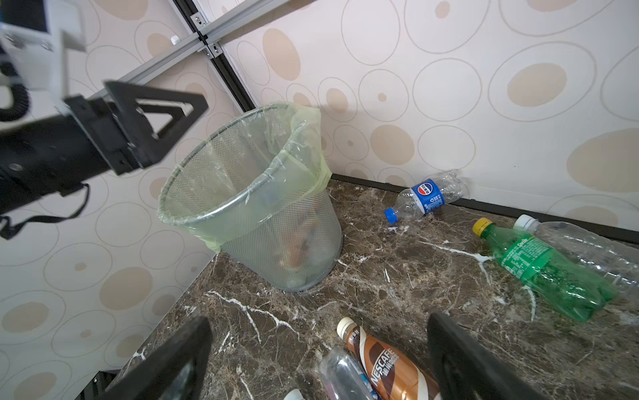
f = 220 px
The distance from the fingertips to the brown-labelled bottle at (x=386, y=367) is eleven inches.
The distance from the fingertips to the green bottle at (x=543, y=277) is fourteen inches.
